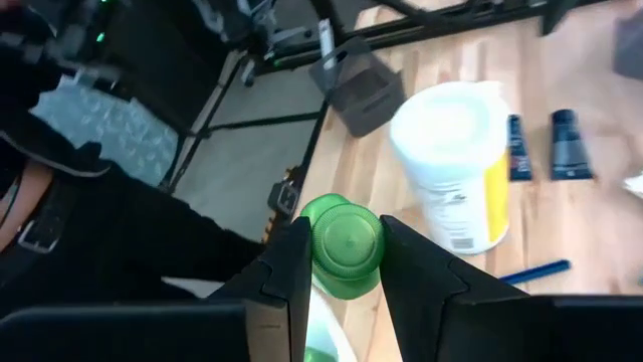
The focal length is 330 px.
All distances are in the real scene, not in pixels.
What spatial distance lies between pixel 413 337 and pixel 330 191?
523 mm

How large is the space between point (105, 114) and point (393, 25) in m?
1.864

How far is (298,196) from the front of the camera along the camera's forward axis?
0.623 metres

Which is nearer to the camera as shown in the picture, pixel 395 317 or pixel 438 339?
pixel 438 339

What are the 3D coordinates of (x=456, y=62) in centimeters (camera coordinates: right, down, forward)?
(27.1, -22.9, 64.2)

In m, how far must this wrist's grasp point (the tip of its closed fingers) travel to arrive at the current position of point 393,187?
0.450

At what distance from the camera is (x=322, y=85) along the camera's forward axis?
66.5 centimetres

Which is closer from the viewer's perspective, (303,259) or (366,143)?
(303,259)

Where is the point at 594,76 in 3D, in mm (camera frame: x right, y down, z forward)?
(424, -157, 500)

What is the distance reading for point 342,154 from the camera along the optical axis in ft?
2.093

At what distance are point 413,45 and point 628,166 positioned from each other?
0.460 meters

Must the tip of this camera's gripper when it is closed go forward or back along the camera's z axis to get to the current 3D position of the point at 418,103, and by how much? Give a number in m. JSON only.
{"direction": "forward", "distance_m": 0.226}

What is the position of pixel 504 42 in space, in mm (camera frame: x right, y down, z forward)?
(354, -260, 618)

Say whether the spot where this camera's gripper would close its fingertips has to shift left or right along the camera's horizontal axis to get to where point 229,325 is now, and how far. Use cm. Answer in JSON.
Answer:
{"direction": "left", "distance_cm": 2.0}

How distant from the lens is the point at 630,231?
0.374 meters

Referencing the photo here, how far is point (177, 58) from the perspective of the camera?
8.235 feet

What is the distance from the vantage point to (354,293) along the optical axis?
3.91 inches

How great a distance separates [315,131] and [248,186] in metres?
1.344

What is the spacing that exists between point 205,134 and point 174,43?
721mm

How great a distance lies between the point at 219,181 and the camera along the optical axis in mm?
2129

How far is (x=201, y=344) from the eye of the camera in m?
0.034

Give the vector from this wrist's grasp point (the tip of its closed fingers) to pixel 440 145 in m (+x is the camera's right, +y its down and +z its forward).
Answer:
(0.099, -0.049, 0.188)

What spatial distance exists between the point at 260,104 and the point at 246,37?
1653 millimetres

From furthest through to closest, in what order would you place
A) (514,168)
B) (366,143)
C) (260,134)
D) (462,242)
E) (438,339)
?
(260,134)
(366,143)
(514,168)
(462,242)
(438,339)

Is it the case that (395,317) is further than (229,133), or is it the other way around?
(229,133)

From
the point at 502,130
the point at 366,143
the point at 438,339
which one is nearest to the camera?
the point at 438,339

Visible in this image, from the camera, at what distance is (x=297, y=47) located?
88.9 centimetres
